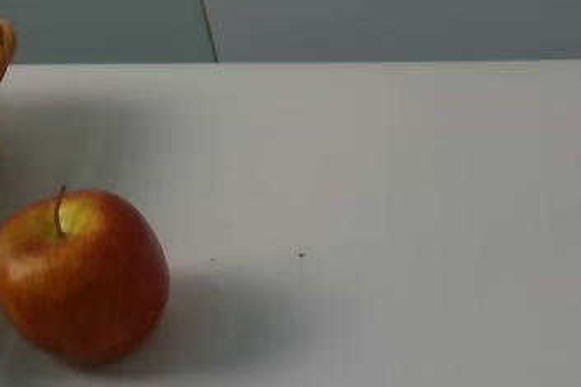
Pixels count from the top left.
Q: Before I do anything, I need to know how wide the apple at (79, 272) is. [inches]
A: Probably around 3.1in.
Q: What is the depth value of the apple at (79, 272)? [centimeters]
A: That's 47.0cm.
